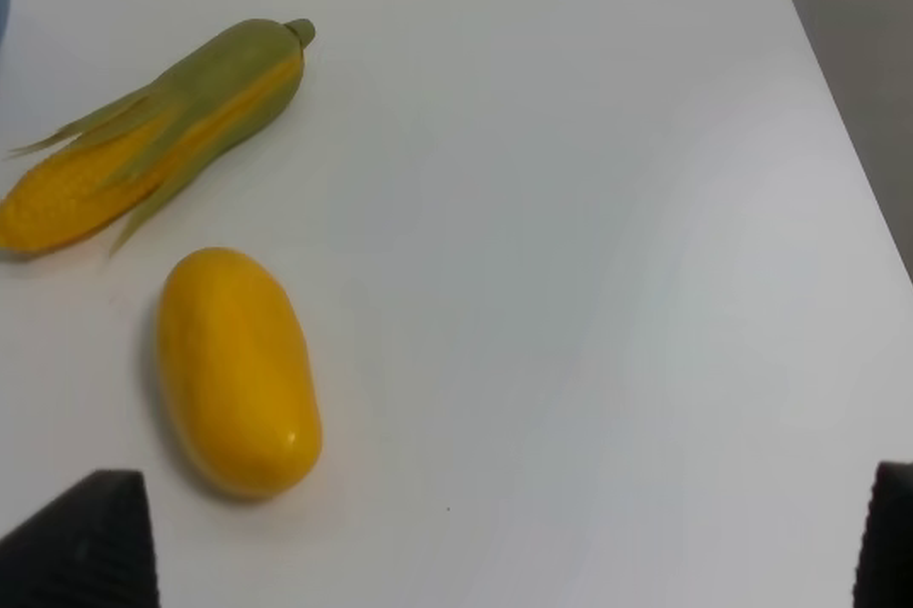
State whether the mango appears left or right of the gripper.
Pretty sure it's left.
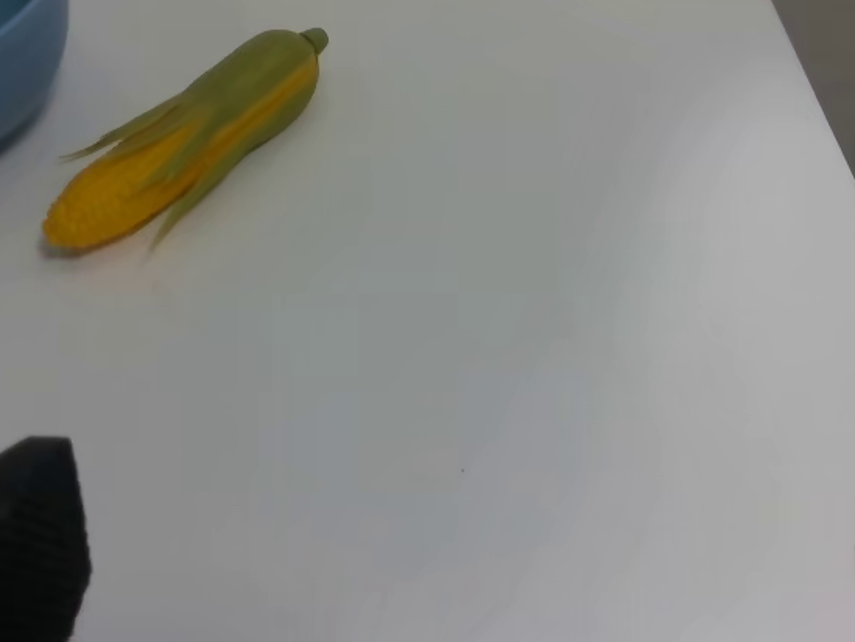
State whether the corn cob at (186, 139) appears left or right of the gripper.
Pretty sure it's left.
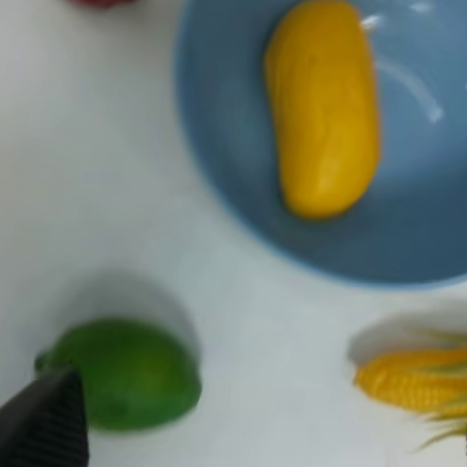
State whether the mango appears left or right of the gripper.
Pretty sure it's right.
